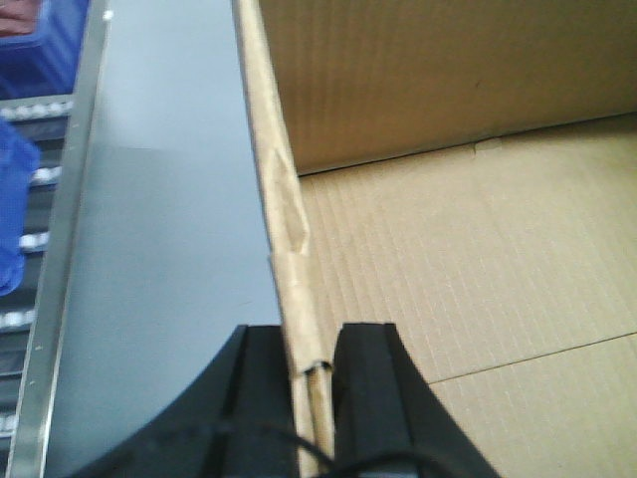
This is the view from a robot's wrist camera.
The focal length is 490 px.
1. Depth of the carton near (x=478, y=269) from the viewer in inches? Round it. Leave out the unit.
12
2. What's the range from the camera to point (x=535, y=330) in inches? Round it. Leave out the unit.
11
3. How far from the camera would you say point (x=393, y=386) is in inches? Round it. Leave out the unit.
3
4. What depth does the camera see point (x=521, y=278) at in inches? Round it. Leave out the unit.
12
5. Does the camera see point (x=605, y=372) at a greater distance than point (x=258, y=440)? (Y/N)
Y.
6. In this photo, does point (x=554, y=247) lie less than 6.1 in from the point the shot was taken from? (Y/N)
N.
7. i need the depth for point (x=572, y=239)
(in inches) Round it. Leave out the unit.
12
